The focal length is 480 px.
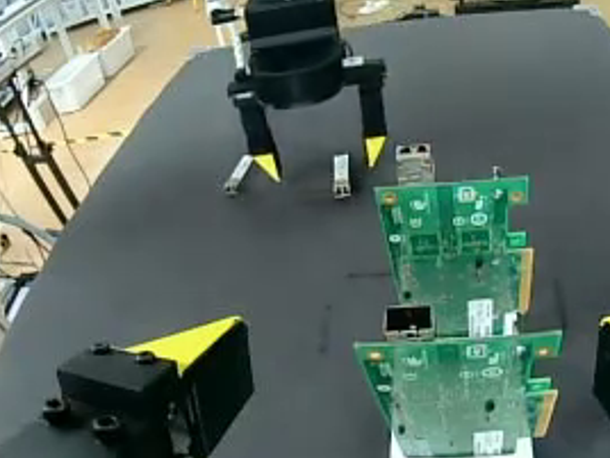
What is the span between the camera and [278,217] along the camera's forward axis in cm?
43.4

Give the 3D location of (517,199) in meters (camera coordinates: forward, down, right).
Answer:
(0.187, -0.011, 0.088)

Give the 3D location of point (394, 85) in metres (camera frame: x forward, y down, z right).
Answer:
(0.544, -0.170, 0.103)

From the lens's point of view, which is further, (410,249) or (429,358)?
(410,249)

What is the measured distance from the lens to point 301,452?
0.275m

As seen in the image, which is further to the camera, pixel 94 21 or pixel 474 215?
pixel 94 21

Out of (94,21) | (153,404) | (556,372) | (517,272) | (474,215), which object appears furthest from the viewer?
(94,21)

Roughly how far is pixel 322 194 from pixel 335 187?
1.7 cm

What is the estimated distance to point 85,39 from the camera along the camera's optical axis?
386.0 cm

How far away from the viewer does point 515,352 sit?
0.450ft

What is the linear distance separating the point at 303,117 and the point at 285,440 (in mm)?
369

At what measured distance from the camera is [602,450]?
0.700 feet

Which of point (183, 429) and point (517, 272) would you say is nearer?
point (183, 429)

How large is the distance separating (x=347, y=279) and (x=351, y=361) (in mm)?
72

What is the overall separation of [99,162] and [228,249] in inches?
84.53

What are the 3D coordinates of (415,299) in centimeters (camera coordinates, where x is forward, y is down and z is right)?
(24.7, 3.8, 5.6)

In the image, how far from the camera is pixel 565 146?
39.5cm

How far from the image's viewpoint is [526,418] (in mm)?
173

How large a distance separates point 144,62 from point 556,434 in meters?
3.440

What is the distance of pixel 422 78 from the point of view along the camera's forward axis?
53.9 centimetres

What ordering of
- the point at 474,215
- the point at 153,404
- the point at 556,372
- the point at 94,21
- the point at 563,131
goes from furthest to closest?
1. the point at 94,21
2. the point at 563,131
3. the point at 556,372
4. the point at 474,215
5. the point at 153,404

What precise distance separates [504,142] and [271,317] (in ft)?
0.881

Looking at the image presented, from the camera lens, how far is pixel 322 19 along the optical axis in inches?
12.77
